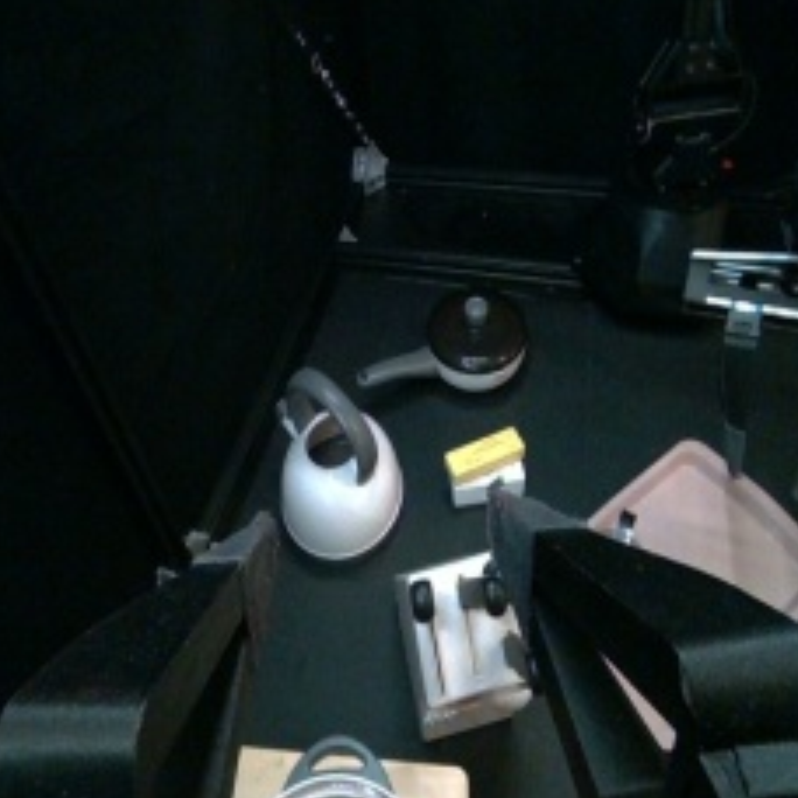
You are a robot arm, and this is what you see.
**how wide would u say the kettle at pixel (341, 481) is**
roughly 4.2 inches

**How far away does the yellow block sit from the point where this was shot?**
roughly 20.7 inches

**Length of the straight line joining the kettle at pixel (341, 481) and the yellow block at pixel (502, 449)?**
roughly 6.2 inches

